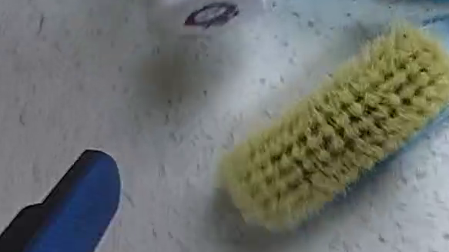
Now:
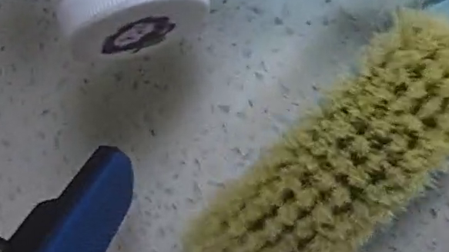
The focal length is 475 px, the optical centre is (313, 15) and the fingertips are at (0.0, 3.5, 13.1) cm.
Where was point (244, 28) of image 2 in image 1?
[285, 26]
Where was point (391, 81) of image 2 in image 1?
[383, 69]
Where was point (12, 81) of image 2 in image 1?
[95, 41]
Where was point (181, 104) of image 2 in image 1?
[230, 74]
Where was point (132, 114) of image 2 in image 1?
[191, 77]
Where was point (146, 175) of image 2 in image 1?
[194, 124]
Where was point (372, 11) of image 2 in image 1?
[379, 26]
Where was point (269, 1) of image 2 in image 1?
[306, 9]
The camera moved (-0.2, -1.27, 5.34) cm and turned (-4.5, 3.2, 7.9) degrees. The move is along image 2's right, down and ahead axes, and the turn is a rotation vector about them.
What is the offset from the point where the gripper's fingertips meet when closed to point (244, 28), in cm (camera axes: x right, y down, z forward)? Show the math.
In image 1: (285, 26)
Lens distortion: small
With the camera's turn undone = (285, 26) rotated by (4.5, -3.2, -7.9) degrees = (258, -6)
Disparity in y = -6 - 28 = -34 px
Pixels from centre = -6 - 15 = -21 px
Depth = (focal length * move down - pixels from centre * move ahead) / disparity = (475 * (-1.27) - (-21) * 5.34) / (-34) = (-603.25 - (-112.14)) / (-34) = -491.11 / (-34) = 14.4 cm
Right of the camera = (x - centre x) * depth / focal length = (244 - 313) * 14.4 / 475 = -2.1 cm
Down from the camera = (y - centre y) * depth / focal length = (28 - 15) * 14.4 / 475 = 0.4 cm
Offset = (right, down, depth) - fingertips = (-2.1, 0.4, 14.4) - (0.0, 3.5, 13.1) = (-2.1, -3.1, 1.3) cm
Would the fingertips close on that exact spot? no
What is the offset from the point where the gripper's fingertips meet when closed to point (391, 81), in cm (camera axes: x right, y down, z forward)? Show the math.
In image 1: (383, 69)
Lens distortion: small
With the camera's turn undone = (383, 69) rotated by (4.5, -3.2, -7.9) degrees = (360, 23)
Disparity in y = 23 - 81 = -58 px
Pixels from centre = 23 - 15 = 8 px
Depth = (focal length * move down - pixels from centre * move ahead) / disparity = (475 * (-1.27) - 8 * 5.34) / (-58) = (-603.25 - 42.72) / (-58) = -645.97 / (-58) = 11.1 cm
Right of the camera = (x - centre x) * depth / focal length = (391 - 313) * 11.1 / 475 = 1.8 cm
Down from the camera = (y - centre y) * depth / focal length = (81 - 15) * 11.1 / 475 = 1.5 cm
Offset = (right, down, depth) - fingertips = (1.8, 1.5, 11.1) - (0.0, 3.5, 13.1) = (1.8, -2.0, -2.0) cm
Would the fingertips close on that exact spot? no
